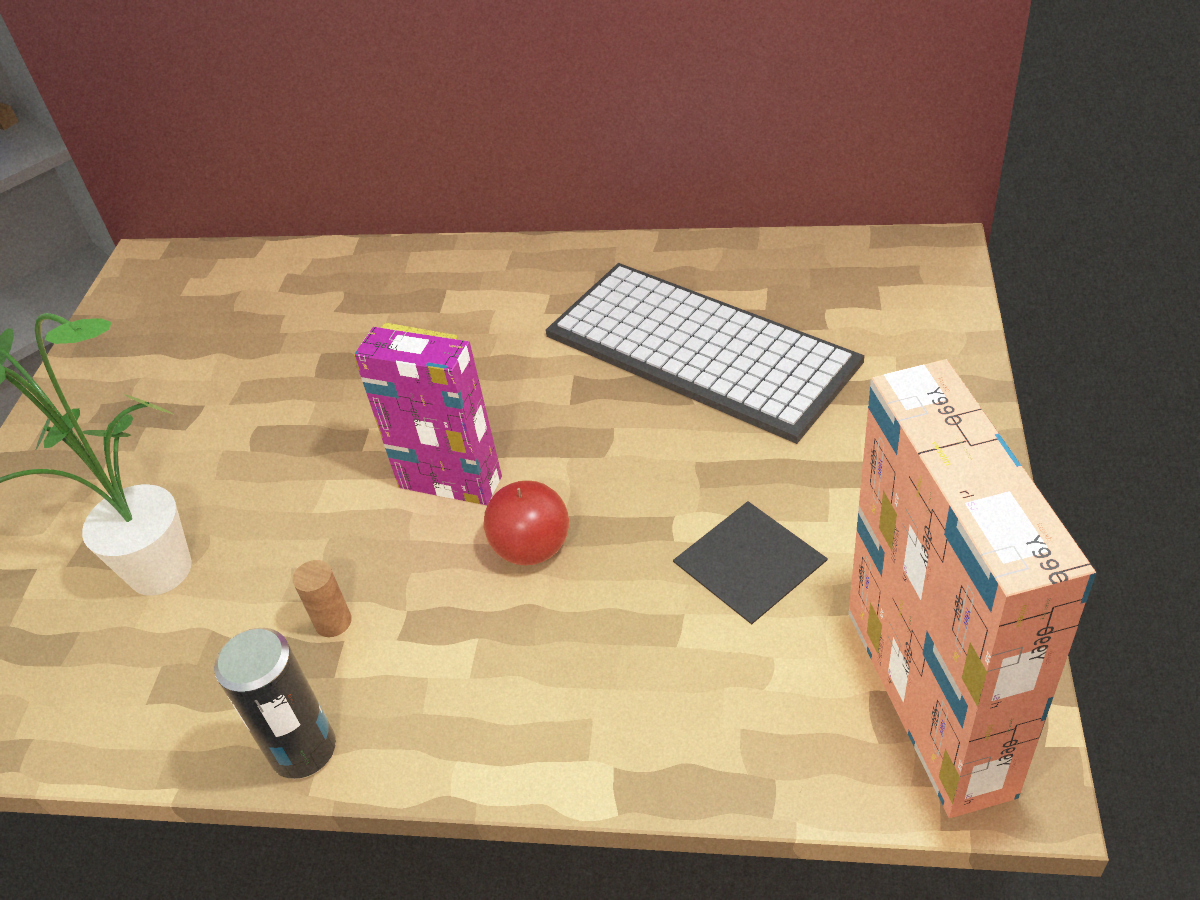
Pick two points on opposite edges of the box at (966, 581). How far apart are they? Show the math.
Physical size ≈ 25.0 cm
Edges: (870, 385), (1040, 732)
Size in the image = √((1040 − 870)² + (732 − 385)²) = 386 px
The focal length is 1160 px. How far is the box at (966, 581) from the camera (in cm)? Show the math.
Distance from the camera = focal length × physical size ÷ size in the image = 1160 × 25.0 ÷ 386 = 75.1 cm
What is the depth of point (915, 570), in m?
0.761
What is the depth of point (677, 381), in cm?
113.5
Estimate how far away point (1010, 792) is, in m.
0.813
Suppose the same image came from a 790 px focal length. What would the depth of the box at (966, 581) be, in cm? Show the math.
Distance from the camera = focal length × physical size ÷ size in the image = 790 × 25.0 ÷ 386 = 51.2 cm
